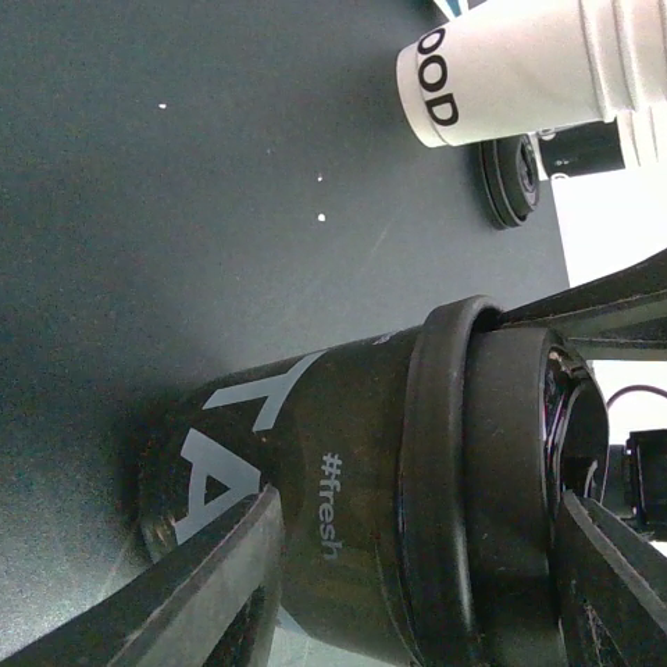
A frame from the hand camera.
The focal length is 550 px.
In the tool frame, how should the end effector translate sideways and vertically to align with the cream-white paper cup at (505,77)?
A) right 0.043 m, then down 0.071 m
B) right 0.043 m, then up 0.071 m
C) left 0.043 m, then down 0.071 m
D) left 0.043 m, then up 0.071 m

B

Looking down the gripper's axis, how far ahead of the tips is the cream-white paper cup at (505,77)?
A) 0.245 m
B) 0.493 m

A

